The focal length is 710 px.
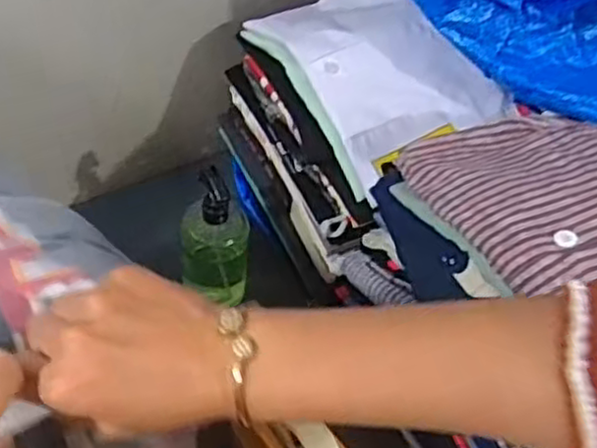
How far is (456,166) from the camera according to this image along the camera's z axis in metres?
0.599

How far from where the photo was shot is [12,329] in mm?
342

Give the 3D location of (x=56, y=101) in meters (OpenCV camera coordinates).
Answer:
(-0.267, -0.134, 0.757)

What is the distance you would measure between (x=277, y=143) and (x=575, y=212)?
322mm

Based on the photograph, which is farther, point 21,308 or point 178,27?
point 178,27

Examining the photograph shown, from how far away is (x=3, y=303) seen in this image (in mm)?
352

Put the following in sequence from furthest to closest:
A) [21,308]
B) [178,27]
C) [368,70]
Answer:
1. [178,27]
2. [368,70]
3. [21,308]

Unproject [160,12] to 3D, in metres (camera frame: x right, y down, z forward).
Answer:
(-0.150, -0.224, 0.759)

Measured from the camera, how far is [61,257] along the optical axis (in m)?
0.404

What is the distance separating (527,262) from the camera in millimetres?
521

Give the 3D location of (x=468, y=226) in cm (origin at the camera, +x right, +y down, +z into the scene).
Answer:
(12.2, 0.4, 55.5)

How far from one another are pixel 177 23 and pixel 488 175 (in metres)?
0.386

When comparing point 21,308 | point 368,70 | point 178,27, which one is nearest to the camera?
point 21,308

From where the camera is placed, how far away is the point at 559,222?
1.756 feet

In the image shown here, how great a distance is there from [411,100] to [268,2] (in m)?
0.224

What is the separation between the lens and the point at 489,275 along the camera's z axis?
54.9 centimetres

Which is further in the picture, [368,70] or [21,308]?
[368,70]

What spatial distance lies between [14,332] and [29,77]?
17.72 inches

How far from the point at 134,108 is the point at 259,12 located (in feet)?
0.581

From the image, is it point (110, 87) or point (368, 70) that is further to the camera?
point (110, 87)

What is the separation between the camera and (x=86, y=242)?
0.433 m

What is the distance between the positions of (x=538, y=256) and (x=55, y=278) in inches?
12.91

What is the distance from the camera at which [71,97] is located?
0.770 m
